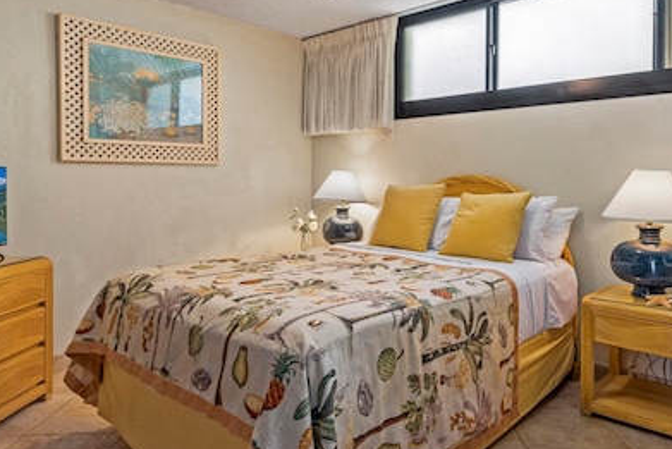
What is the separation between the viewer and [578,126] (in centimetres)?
277

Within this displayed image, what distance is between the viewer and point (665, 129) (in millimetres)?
2410

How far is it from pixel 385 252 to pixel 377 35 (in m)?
1.91

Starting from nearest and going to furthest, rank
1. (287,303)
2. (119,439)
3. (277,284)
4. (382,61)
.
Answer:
(287,303), (277,284), (119,439), (382,61)

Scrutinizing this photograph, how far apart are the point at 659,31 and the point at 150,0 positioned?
337 cm

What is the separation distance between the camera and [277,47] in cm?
440

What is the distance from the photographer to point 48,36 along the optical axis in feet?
10.8

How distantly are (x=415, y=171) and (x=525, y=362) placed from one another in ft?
6.03

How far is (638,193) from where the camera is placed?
223cm

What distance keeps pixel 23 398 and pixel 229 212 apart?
1.86 meters

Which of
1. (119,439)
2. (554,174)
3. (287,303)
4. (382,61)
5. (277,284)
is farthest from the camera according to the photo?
(382,61)

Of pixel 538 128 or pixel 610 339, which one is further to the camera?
pixel 538 128

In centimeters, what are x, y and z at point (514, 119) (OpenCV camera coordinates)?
(119, -69, 310)

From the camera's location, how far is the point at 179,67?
3808 mm

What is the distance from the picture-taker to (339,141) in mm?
4433

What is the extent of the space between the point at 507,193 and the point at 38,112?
2964 mm

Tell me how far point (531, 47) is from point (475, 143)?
0.74m

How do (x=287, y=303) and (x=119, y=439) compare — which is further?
(x=119, y=439)

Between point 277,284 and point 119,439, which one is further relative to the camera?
point 119,439

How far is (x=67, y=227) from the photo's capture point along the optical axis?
3.48m

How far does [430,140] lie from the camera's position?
3641 millimetres

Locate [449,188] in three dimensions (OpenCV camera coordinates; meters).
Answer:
(0.81, -0.26, 3.41)

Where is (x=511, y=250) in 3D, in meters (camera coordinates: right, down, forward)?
(0.95, 0.14, 2.58)
